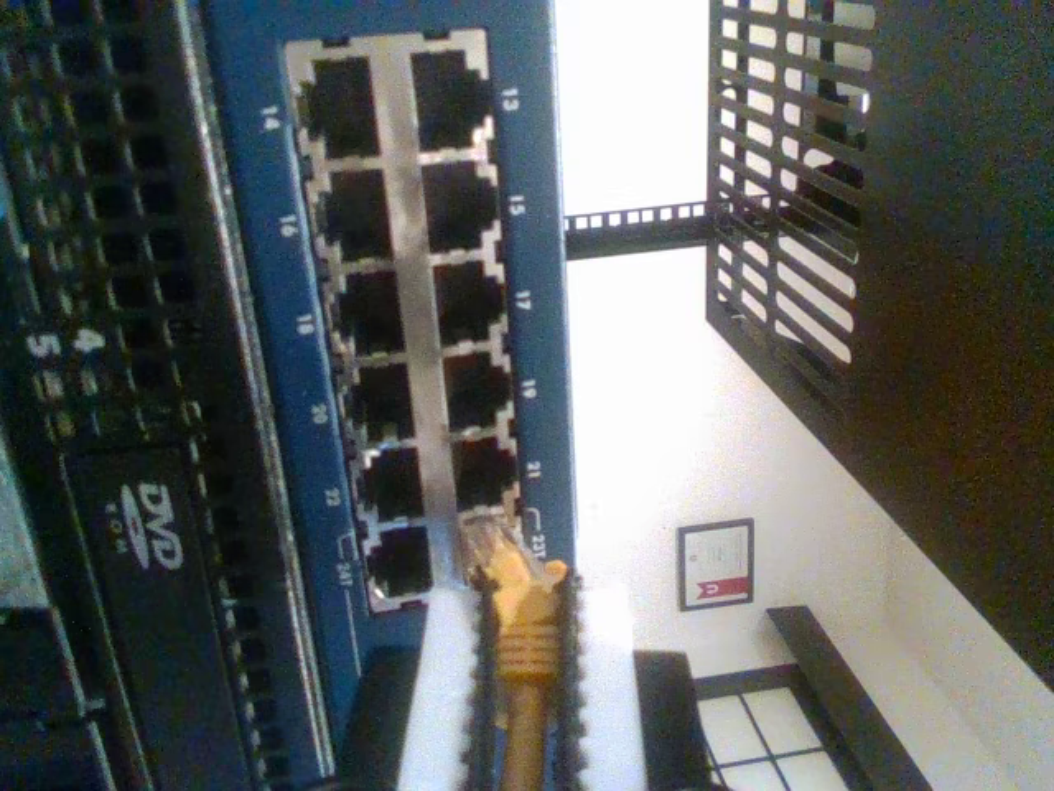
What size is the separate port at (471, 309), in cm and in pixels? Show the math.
Physical size ≈ 1.1 cm
Opposite edges: (466, 264), (475, 340)
Apparent size = √((475 - 466)² + (340 - 264)²) = 77 px
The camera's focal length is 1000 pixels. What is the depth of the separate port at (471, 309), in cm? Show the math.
Depth = focal length × physical size / apparent size = 1000 × 1.1 / 77 = 14.3 cm
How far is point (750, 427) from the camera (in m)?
4.554
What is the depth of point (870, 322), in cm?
39.8
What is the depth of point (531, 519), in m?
0.162
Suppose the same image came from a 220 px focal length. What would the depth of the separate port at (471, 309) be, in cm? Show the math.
Depth = focal length × physical size / apparent size = 220 × 1.1 / 77 = 3.1 cm
